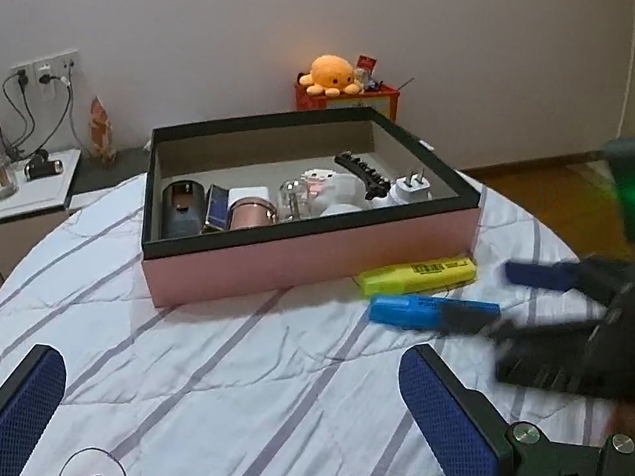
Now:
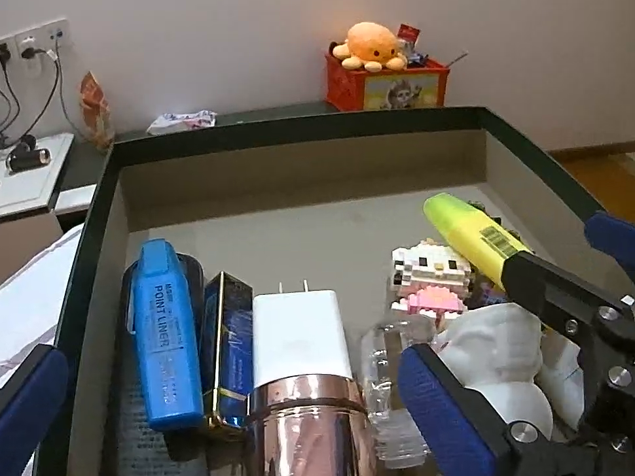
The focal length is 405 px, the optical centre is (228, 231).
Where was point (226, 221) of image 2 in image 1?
[215, 171]
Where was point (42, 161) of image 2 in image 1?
[56, 170]
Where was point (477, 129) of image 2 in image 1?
[367, 121]
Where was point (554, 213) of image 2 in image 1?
[404, 158]
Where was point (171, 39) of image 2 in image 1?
[165, 71]
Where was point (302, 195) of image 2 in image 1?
[258, 158]
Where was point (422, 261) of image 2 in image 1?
[313, 174]
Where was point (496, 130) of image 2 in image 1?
[380, 122]
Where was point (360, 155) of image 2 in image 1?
[291, 136]
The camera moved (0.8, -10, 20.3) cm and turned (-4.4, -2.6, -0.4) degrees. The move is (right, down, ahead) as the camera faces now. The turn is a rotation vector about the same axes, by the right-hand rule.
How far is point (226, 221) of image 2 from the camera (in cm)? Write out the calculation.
Match in image 1: (215, 171)
Lens distortion: small
Corrected for the turn = (215, 171) rotated by (4.4, 2.6, 0.4) degrees = (234, 139)
Parallax in y = 139 - 221 = -82 px
Pixels from centre = 139 - 231 = -92 px
Depth = (focal length × move down - pixels from centre × move ahead) / parallax = (405 × (-10) - (-92) × 20.3) / (-82) = (-4050 - (-1867.6)) / (-82) = -2182.4 / (-82) = 26.6 cm
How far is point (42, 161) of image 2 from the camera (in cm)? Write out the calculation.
Match in image 1: (56, 170)
Lens distortion: too large to triangulate
Depth ≈ 97.9 cm
